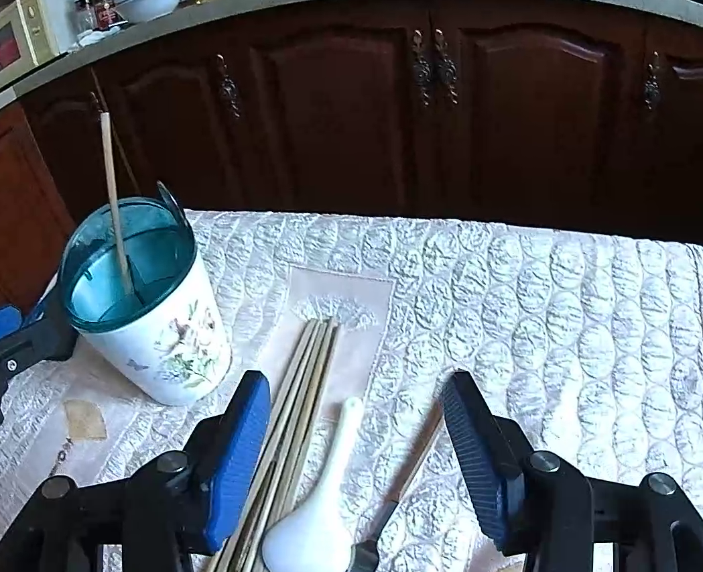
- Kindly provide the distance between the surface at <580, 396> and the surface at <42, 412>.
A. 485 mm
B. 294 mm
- A
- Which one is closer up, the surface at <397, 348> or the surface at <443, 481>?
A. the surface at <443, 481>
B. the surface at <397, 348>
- A
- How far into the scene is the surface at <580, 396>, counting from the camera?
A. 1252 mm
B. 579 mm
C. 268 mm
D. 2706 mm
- C
